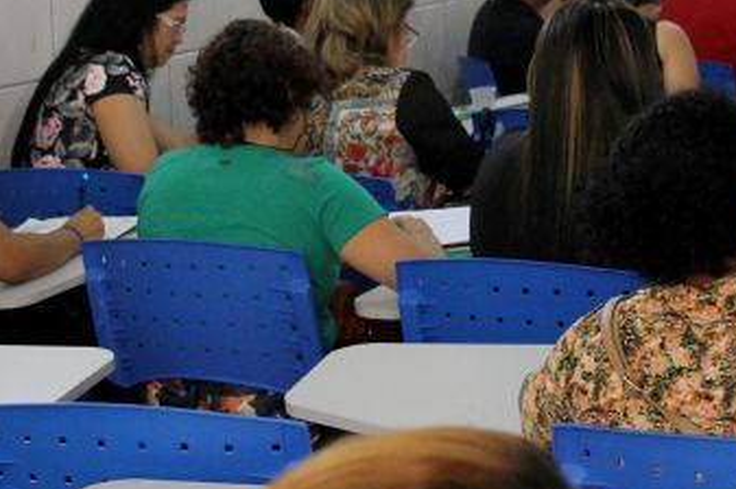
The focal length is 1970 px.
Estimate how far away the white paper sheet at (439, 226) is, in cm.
411.7
